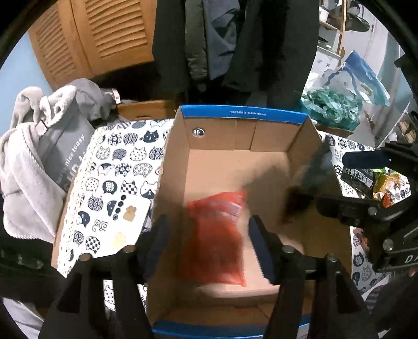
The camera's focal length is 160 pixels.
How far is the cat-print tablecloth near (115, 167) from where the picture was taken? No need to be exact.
Approximately 32 centimetres

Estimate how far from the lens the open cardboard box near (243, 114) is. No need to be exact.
Approximately 25 centimetres

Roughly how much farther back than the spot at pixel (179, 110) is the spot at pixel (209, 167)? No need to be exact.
Approximately 7 centimetres

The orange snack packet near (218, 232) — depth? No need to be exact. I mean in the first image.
Approximately 21 centimetres

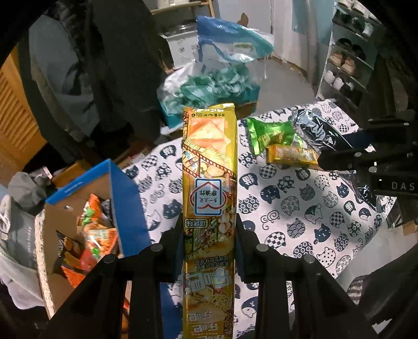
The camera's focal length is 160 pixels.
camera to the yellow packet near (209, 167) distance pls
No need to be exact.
Approximately 10 centimetres

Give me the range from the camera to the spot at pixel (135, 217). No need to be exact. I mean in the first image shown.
Approximately 27 centimetres

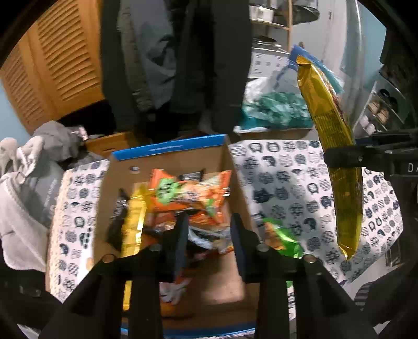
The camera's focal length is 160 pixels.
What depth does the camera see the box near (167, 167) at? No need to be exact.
Approximately 33 centimetres

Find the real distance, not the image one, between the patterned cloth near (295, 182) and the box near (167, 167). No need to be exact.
Approximately 30 centimetres

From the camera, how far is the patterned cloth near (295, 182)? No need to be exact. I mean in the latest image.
Approximately 35 centimetres

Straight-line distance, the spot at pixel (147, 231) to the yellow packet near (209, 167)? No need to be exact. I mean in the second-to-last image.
Approximately 23 centimetres

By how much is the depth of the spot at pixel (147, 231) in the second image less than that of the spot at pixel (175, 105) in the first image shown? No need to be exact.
40 centimetres

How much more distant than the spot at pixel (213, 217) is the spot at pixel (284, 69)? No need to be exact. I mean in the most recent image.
Approximately 19 centimetres

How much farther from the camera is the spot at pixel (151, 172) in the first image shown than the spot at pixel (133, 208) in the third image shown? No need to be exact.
8 centimetres

